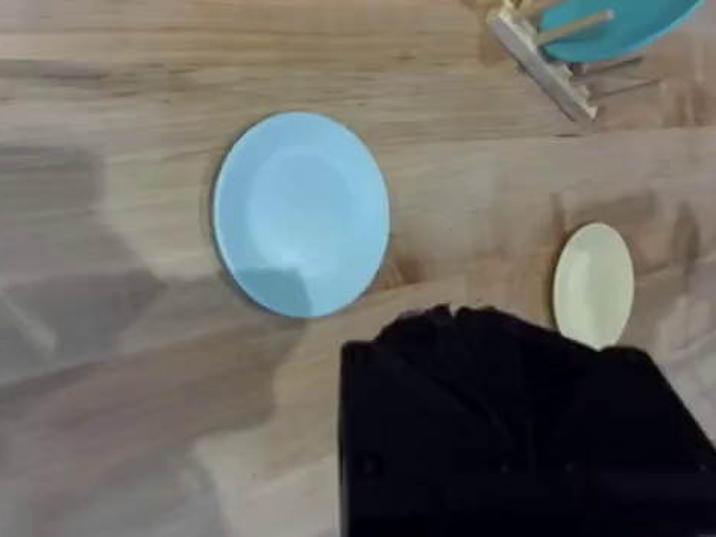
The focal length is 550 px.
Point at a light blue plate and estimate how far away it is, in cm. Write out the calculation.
Location: (302, 196)
Edge pixels: (301, 113), (301, 316)
Apparent span = 316 - 113 = 203 px
True span ~ 11.4 cm
Depth = focal length * true span / apparent span = 550 * 11.4 / 203 = 30.9 cm
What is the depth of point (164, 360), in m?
0.28
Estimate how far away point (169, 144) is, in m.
0.28
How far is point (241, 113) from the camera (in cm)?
29.8
